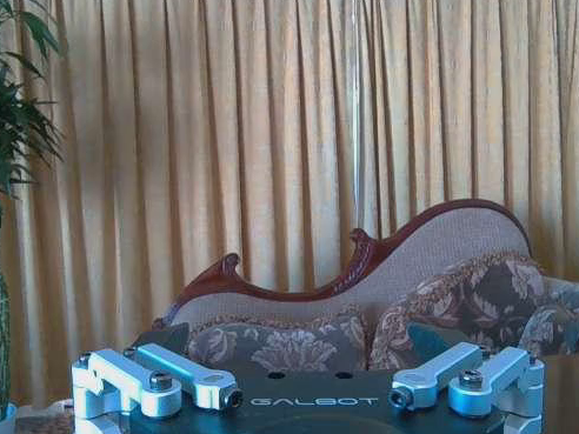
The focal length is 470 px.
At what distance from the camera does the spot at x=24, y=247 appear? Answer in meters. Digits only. 2.34
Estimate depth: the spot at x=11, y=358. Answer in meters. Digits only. 2.34
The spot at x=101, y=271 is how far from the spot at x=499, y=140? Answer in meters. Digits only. 2.34
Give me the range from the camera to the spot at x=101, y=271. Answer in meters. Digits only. 2.43
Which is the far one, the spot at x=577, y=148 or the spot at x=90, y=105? spot at x=577, y=148
